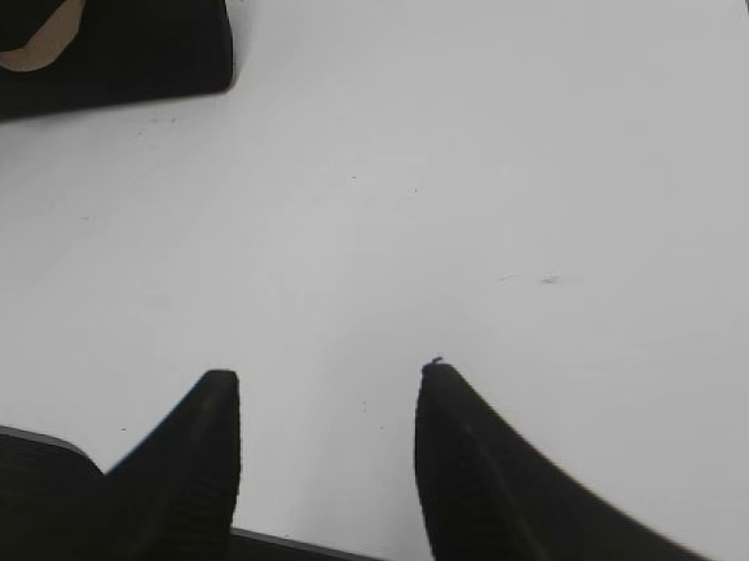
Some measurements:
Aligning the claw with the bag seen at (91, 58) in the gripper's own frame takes one hundred fifty-six millimetres left and thirty-five millimetres up.
